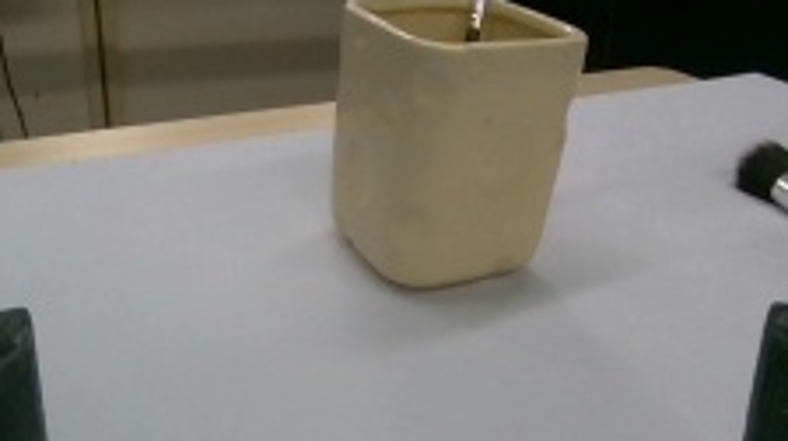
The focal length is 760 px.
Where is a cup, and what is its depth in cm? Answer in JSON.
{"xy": [450, 110], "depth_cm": 28.4}
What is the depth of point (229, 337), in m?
0.30
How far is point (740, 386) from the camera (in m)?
0.29
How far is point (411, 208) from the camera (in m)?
0.31
